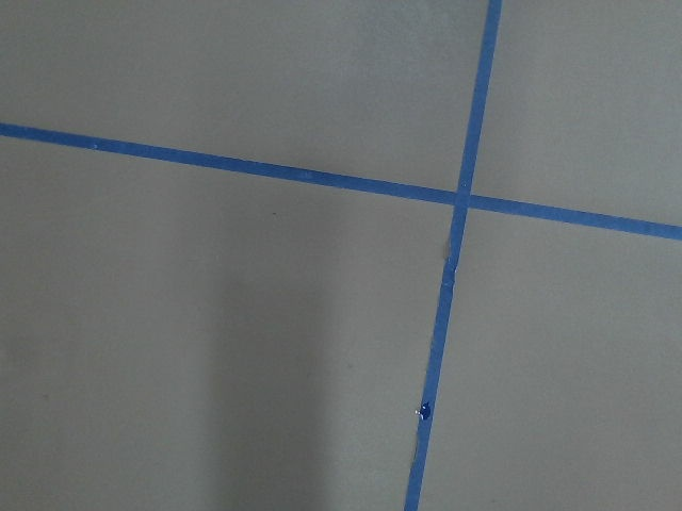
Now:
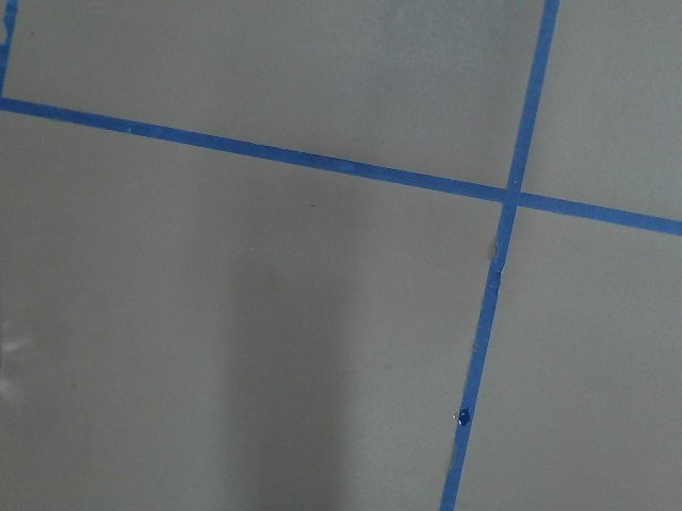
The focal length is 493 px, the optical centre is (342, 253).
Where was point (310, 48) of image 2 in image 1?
[267, 64]
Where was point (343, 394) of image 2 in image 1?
[309, 394]
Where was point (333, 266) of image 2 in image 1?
[295, 271]
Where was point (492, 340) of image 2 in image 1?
[449, 336]
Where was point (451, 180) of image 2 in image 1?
[405, 185]
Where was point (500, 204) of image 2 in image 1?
[451, 207]
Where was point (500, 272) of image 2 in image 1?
[454, 271]
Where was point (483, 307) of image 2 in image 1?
[439, 305]
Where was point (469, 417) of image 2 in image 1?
[430, 411]
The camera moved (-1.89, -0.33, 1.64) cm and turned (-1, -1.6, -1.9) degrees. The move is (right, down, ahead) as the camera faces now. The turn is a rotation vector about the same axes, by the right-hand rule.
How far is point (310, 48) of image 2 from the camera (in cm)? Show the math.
Match in image 1: (267, 64)
Lens distortion: small
With the camera's turn undone = (267, 64) rotated by (1, 1.6, 1.9) degrees = (287, 53)
Parallax in x = 287 − 310 = -23 px
Pixels from centre = 287 − 342 = -55 px
Depth = (focal length × move right − pixels from centre × move ahead) ÷ parallax = (493 × (-1.89) − (-55) × 1.64) ÷ (-23) = (-931.77 − (-90.2)) ÷ (-23) = -841.57 ÷ (-23) = 36.6 cm
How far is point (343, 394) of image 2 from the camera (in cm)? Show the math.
Match in image 1: (309, 394)
Lens distortion: small
With the camera's turn undone = (309, 394) rotated by (1, 1.6, 1.9) degrees = (318, 384)
Parallax in x = 318 − 343 = -25 px
Pixels from centre = 318 − 342 = -24 px
Depth = (focal length × move right − pixels from centre × move ahead) ÷ parallax = (493 × (-1.89) − (-24) × 1.64) ÷ (-25) = (-931.77 − (-39.36)) ÷ (-25) = -892.41 ÷ (-25) = 35.7 cm
